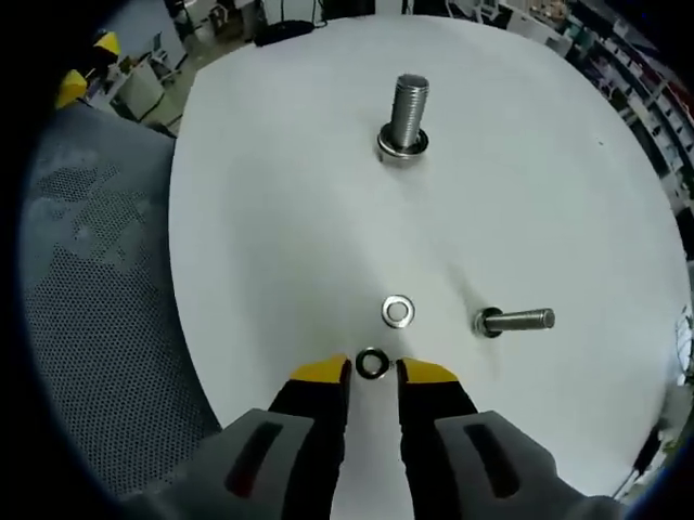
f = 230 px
Give the pixel coordinates of the upright threaded stud. Answer in JSON. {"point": [407, 117]}
